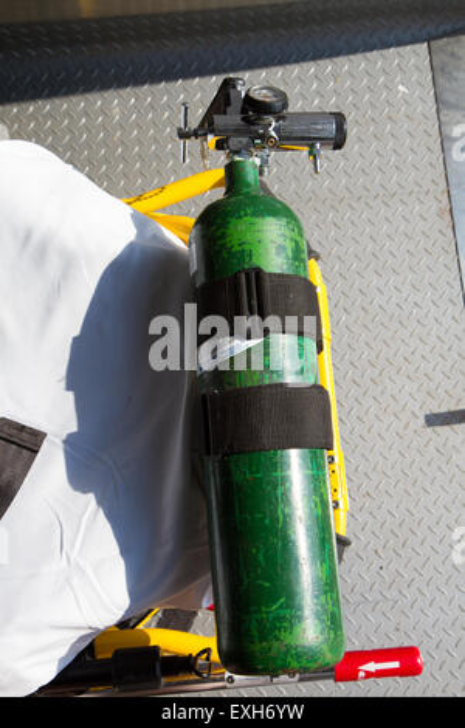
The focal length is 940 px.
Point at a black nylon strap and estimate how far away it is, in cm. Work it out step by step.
Location: (267, 418)
Endpoints: (205, 423), (330, 415)
Apparent size = sqrt((330 - 205)^2 + (423 - 415)^2) = 125 px
True size: about 10.7 cm
Distance from the camera = focal length * true size / apparent size = 940 * 10.7 / 125 = 80.5 cm
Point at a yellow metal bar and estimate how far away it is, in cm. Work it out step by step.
Location: (330, 384)
Endpoints: (315, 260), (343, 533)
Apparent size = sqrt((343 - 315)^2 + (533 - 260)^2) = 274 px
True size: about 29.8 cm
Distance from the camera = focal length * true size / apparent size = 940 * 29.8 / 274 = 102.2 cm
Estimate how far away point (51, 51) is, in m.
1.369
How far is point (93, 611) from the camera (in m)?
0.813
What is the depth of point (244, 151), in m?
0.890
